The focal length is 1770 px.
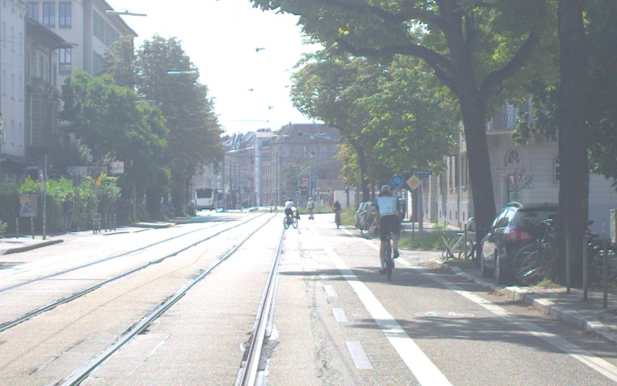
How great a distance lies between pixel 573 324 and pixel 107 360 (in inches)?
301

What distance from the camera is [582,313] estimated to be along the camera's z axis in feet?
75.9

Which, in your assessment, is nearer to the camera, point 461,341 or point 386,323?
point 461,341

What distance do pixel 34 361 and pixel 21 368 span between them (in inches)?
23.6

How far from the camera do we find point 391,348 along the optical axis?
18.4 metres

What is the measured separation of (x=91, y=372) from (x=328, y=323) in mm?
6393

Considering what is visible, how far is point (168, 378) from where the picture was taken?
15.1m

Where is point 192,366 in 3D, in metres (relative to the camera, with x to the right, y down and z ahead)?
(-1.06, 1.58, 16.22)

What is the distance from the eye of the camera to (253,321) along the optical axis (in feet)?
73.0

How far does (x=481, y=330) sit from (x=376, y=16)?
67.0ft

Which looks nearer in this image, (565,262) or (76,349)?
(76,349)

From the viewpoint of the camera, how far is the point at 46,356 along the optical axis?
1715 centimetres

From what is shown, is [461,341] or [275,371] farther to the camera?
[461,341]

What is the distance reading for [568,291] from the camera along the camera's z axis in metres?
27.4

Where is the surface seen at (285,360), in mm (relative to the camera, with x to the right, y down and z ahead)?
(-218, 1583, 16784)

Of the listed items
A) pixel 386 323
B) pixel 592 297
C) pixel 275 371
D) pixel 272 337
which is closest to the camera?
pixel 275 371

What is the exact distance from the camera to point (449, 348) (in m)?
18.5

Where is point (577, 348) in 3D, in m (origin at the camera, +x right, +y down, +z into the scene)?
(2.87, 1.64, 18.81)

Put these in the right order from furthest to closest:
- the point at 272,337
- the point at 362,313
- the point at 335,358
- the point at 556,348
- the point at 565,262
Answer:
the point at 565,262 > the point at 362,313 > the point at 272,337 > the point at 556,348 > the point at 335,358

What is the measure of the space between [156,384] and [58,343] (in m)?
4.03

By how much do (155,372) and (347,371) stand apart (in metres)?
1.72

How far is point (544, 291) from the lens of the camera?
27.2 meters

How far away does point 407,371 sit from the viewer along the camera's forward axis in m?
15.9
